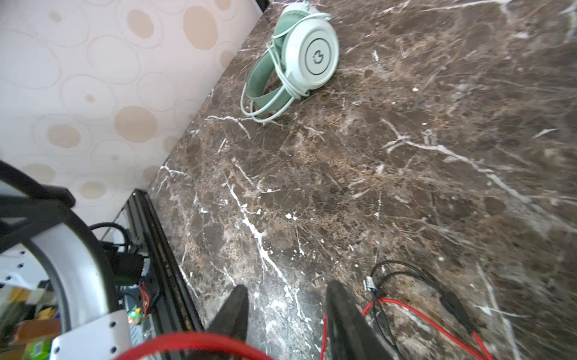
- Point to the mint-green headphones.
- [299, 59]
- What distance is the point at [420, 147] from the camera at? Measure in m.
- approximately 0.255 meters
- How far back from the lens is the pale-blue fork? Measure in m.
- pale-blue fork not found
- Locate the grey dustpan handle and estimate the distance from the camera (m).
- not in view
